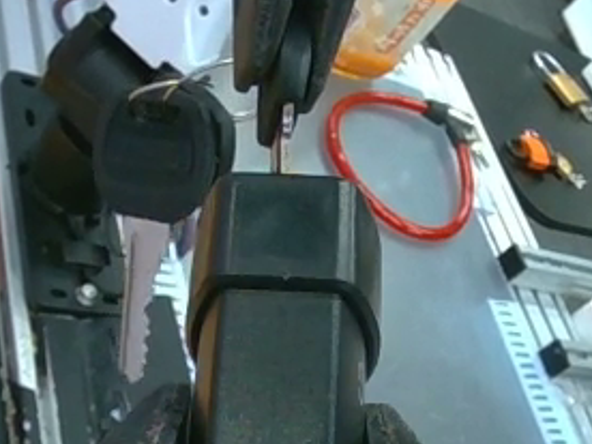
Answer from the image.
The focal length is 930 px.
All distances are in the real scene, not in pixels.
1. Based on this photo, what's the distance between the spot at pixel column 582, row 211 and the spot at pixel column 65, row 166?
about 74.1 cm
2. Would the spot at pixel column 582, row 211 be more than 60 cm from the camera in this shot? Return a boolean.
true
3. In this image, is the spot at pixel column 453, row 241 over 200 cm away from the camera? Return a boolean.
false
